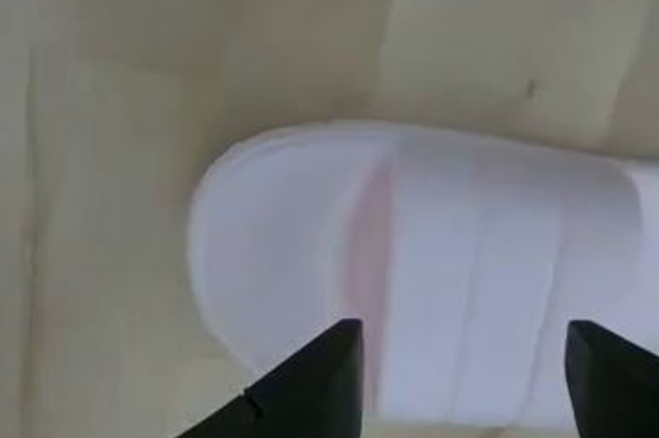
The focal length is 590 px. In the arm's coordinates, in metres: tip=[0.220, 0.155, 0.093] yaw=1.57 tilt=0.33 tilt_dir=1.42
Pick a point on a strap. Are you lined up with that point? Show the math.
Strap: at (477, 310)
Spot straight below the gripper: (396, 253)
Error right in the picture ≈ 0.022 m
Error up in the picture ≈ -0.018 m
Picture right, in the arm's axes = (cos(yaw), sin(yaw)) = (cos(1.57), sin(1.57)) = (0.001, 1.000)
Picture up, in the arm's axes = (-sin(yaw), cos(yaw)) = (-1.000, 0.001)
Move = error right × picture right + error up × picture up = 0.022 × (0.001, 1.000) + (-0.018) × (-1.000, 0.001) = (0.018, 0.022) m
Goal = tip + move = (0.220, 0.155) + (0.018, 0.022) = (0.238, 0.177) m
Length of the move = √(0.018² + 0.022²) = 0.028 m
Lined up (within 0.02 m)? 0.028 ≥ 0.02, so no
